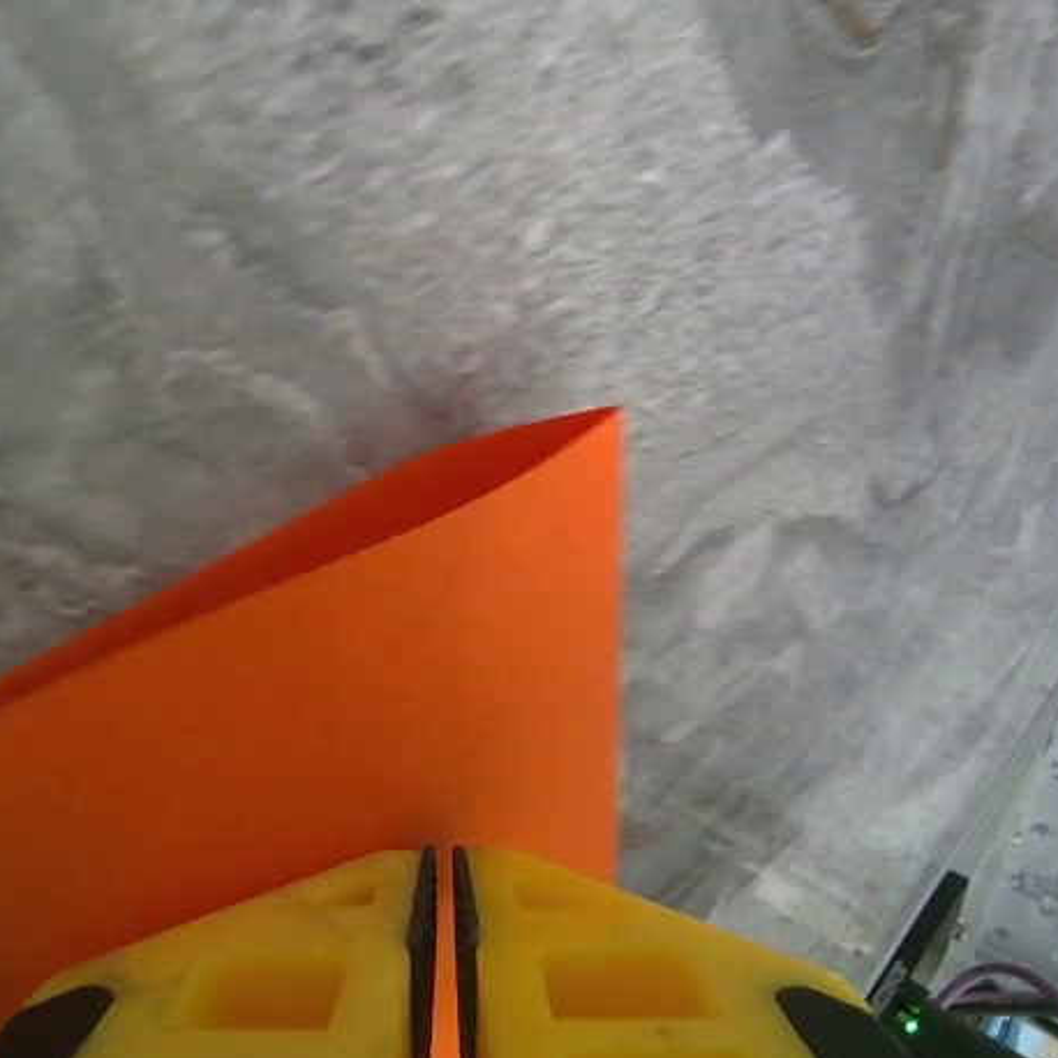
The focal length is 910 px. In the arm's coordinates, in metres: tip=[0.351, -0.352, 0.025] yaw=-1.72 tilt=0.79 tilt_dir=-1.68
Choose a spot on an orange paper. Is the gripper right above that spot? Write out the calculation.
Orange paper: pixel (386, 675)
Spot straight below the gripper: (373, 845)
Offset right in the image ≈ -0.003 m
Offset up in the image ≈ 0.026 m
Image right, in the arm's axes = (cos(yaw), sin(yaw)) = (cos(-1.72), sin(-1.72)) = (-0.149, -0.989)
Image up, in the arm's axes = (-sin(yaw), cos(yaw)) = (0.989, -0.149)
Move = offset right · image right + offset up · image up = -0.003 · (-0.149, -0.989) + 0.026 · (0.989, -0.149) = (0.026, -0.001) m
Goal = tip + move = (0.351, -0.352) + (0.026, -0.001) = (0.377, -0.353) m
Length of the move = √(0.026² + (-0.001)²) = 0.026 m
Lined up (within 0.02 m)? 0.026 ≥ 0.02, so no
